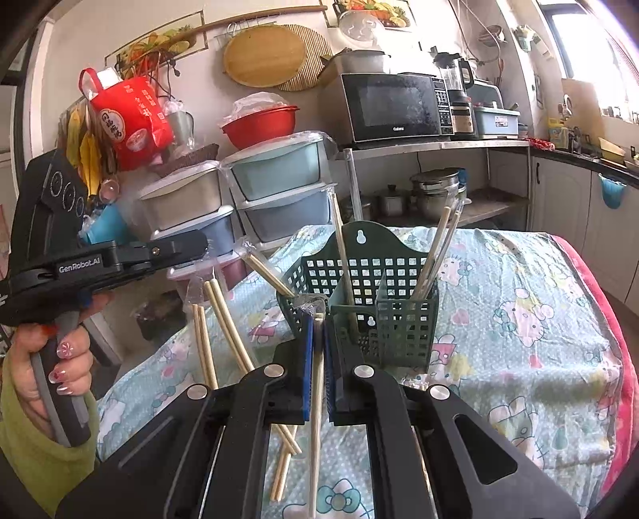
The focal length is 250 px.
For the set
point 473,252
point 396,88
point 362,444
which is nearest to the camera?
point 362,444

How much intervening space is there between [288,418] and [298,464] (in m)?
0.19

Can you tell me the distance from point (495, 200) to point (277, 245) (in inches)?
47.13

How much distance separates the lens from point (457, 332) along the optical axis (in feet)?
0.93

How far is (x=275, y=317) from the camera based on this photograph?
407 millimetres

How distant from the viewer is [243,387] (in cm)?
6.7

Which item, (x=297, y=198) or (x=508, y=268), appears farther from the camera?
(x=297, y=198)

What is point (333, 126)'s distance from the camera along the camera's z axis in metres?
0.85

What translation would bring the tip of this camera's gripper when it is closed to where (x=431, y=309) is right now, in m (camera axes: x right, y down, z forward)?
(0.107, 0.008, 0.082)

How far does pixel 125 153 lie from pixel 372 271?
1.04 m

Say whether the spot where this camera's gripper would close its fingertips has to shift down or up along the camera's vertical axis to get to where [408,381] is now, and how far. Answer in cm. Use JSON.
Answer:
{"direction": "down", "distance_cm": 9.9}

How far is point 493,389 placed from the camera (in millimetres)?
185

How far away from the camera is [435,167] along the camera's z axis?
1.20 metres

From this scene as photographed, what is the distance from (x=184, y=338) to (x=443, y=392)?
17.92 inches

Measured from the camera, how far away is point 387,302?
0.23 m

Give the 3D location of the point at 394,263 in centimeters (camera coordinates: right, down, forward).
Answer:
(9.1, 0.1, 28.0)

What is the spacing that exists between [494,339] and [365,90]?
80.1 centimetres

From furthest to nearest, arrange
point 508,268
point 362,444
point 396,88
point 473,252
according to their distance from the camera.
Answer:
point 396,88 > point 473,252 > point 508,268 > point 362,444

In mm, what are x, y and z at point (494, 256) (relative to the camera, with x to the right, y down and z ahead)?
(362, -11, 406)

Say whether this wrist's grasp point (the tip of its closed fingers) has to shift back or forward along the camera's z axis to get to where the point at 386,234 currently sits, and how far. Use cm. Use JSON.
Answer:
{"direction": "forward", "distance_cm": 13.9}

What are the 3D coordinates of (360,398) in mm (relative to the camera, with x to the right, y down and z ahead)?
(14, 44, 70)

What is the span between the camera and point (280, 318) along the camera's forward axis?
404 mm

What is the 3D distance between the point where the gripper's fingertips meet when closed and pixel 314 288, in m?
0.21

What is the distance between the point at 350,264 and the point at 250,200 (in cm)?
59.8

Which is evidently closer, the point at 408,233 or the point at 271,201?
the point at 408,233

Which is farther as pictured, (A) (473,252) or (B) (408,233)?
(B) (408,233)

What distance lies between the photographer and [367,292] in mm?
311
